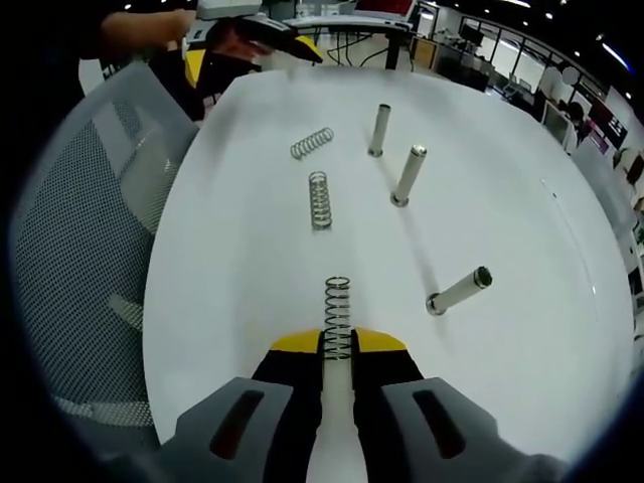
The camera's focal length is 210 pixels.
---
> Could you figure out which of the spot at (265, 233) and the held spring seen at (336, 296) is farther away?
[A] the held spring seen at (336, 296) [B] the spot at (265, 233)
[B] the spot at (265, 233)
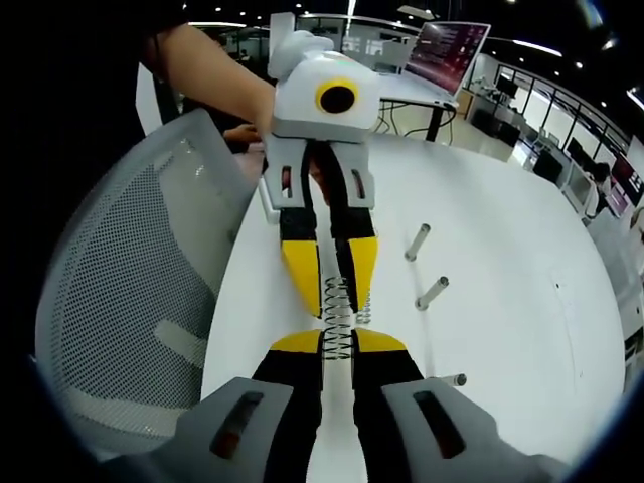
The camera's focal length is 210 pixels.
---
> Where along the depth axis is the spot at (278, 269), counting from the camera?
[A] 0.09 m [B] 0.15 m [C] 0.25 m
[C] 0.25 m
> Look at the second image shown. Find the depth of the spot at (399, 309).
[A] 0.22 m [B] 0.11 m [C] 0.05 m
[A] 0.22 m
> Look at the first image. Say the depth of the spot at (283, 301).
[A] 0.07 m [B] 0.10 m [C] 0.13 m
[C] 0.13 m
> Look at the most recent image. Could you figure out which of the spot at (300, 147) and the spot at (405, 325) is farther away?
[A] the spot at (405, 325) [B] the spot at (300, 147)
[A] the spot at (405, 325)
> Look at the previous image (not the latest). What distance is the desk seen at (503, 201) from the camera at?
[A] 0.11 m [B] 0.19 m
[B] 0.19 m
